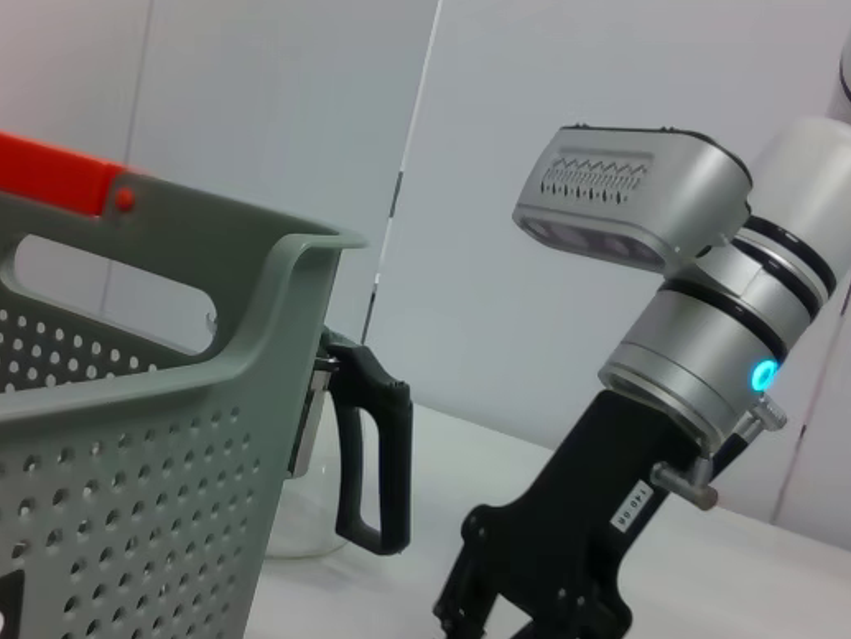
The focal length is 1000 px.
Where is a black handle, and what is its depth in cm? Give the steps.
Pixel: (361, 386)
Opposite edges: (366, 349), (379, 554)
Apparent span = √((379 − 366)² + (554 − 349)²) = 205 px
Actual span ≈ 10.9 cm
Distance from the camera = focal length × actual span / apparent span = 1000 × 10.9 / 205 = 53.2 cm
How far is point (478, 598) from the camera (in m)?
0.41
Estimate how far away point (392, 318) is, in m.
0.96
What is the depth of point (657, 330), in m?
0.38
